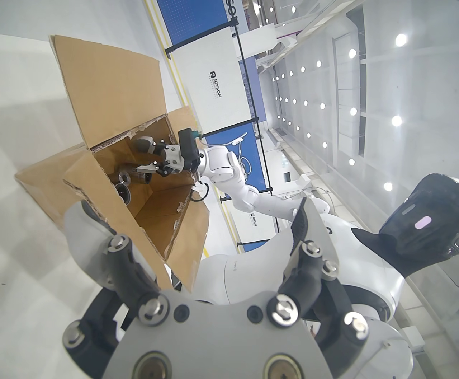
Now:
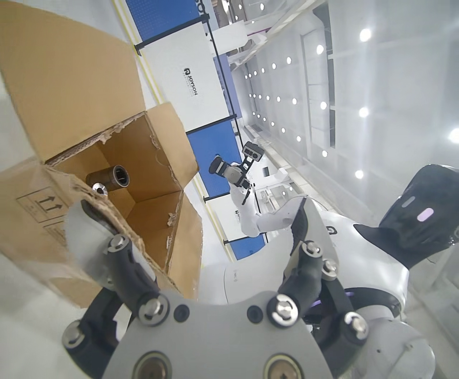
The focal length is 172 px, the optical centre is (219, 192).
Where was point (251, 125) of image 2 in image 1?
[275, 129]
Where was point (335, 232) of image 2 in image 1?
[330, 232]
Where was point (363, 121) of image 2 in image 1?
[395, 131]
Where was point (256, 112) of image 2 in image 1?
[282, 116]
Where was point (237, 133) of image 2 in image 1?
[258, 137]
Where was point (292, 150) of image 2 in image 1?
[316, 156]
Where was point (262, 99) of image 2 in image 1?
[289, 103]
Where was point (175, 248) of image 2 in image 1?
[180, 230]
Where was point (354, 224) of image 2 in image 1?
[352, 228]
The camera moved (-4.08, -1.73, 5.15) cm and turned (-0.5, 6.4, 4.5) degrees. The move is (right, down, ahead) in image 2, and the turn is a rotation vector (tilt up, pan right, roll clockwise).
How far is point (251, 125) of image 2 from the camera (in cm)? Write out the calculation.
Match in image 1: (275, 129)
Lens distortion: small
With the camera's turn undone = (275, 129) rotated by (0.5, -6.4, -4.5) degrees = (250, 126)
Disparity in x = 250 − 251 = -1 px, too small to triangulate
Depth by eye ≈ 753.1 cm
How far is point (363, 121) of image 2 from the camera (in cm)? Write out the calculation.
Match in image 1: (395, 131)
Lens distortion: too large to triangulate
Depth by eye ≈ 401.7 cm
